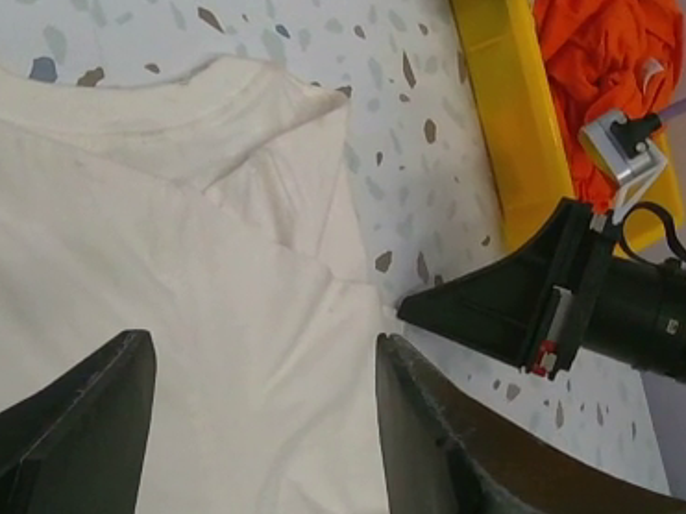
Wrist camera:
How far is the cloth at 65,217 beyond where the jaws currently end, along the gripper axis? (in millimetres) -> 125 millimetres in the pointing direction.
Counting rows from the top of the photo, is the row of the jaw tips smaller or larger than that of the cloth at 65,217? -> The row number is larger for the jaw tips.
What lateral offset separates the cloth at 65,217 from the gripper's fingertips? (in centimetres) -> Should be 9.1 centimetres left.
